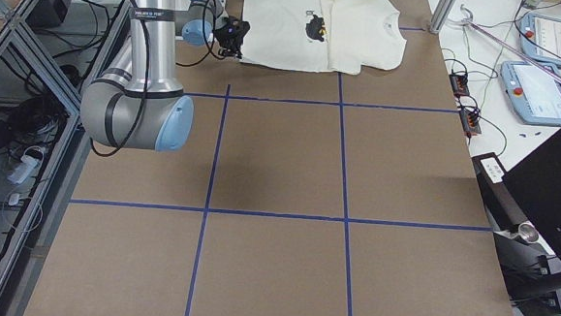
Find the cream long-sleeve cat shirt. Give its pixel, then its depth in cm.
(297, 29), 145.3 cm
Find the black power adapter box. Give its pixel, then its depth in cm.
(491, 166), 114.6 cm
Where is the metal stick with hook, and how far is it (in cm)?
(469, 21), 163.3 cm
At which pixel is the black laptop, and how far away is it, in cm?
(545, 277), 97.7 cm
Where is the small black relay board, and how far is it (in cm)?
(459, 82), 138.2 cm
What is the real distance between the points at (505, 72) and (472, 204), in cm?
67.4
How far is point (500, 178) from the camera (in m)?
1.103
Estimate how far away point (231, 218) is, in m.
1.011
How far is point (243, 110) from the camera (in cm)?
121.8
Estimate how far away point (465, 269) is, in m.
0.932
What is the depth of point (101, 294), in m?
0.901
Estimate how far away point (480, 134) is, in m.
1.288
